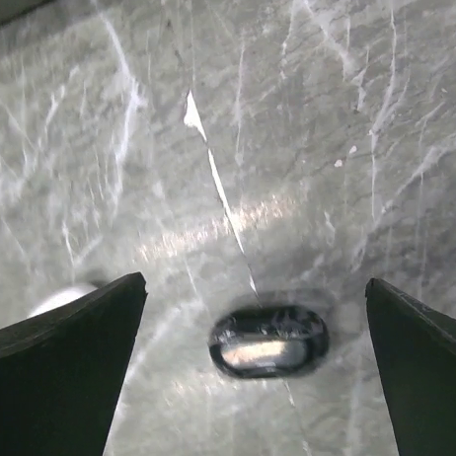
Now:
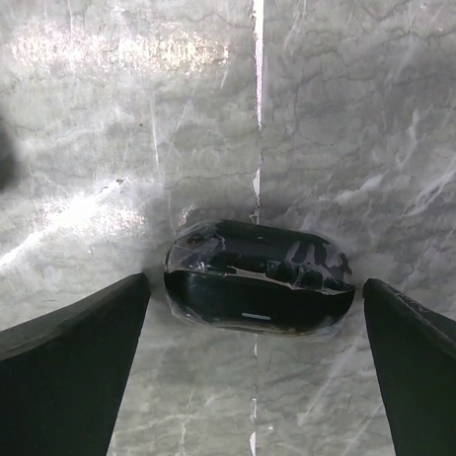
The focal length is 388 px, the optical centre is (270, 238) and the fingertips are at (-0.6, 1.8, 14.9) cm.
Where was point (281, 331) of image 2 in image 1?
[285, 370]
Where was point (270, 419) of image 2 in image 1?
out of view
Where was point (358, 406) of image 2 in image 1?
[387, 431]
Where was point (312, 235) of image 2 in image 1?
[293, 305]
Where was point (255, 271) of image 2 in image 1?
[255, 333]
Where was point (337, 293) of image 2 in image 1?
[310, 336]
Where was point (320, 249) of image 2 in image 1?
[292, 311]
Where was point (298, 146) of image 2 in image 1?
[267, 255]
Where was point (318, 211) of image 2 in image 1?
[294, 289]
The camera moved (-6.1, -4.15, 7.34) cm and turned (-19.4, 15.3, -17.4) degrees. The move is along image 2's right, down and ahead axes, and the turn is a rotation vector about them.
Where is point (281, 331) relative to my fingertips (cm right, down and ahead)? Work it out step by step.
Match in image 1: (285, 370)
Lens distortion: small
With the camera's turn undone = (285, 370) rotated by (19.4, -15.3, 17.4) degrees = (162, 220)
Shift in x = 162 − 281 = -119 px
Pixels from centre = 162 − 270 = -108 px
Depth = (focal length × move right − pixels from centre × move ahead) ÷ shift = (388 × (-6.1) − (-108) × 7.34) ÷ (-119) = (-2366.8 − (-792.72)) ÷ (-119) = -1574.08 ÷ (-119) = 13.2 cm
Right of the camera = (x − centre x) × depth ÷ focal length = (281 − 270) × 13.2 ÷ 388 = 0.4 cm
Down from the camera = (y − centre y) × depth ÷ focal length = (331 − 238) × 13.2 ÷ 388 = 3.2 cm
Offset = (right, down, depth) − fingertips = (0.4, 3.2, 13.2) − (-0.6, 1.8, 14.9) = (1.0, 1.4, -1.7) cm
Would closing now pinch that exact spot? yes
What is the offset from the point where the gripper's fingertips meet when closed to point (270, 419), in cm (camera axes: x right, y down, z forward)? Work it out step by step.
Match in image 1: out of view, so can't triangulate
Depth by eye ≈ 18.0 cm
Right of the camera = (x − centre x) × depth ÷ focal length = (270 − 270) × 18.0 ÷ 388 = 0.0 cm
Down from the camera = (y − centre y) × depth ÷ focal length = (419 − 238) × 18.0 ÷ 388 = 8.4 cm
Offset = (right, down, depth) − fingertips = (0.0, 8.4, 18.0) − (-0.6, 1.8, 14.9) = (0.6, 6.6, 3.1) cm
Would closing now pinch that exact spot? no
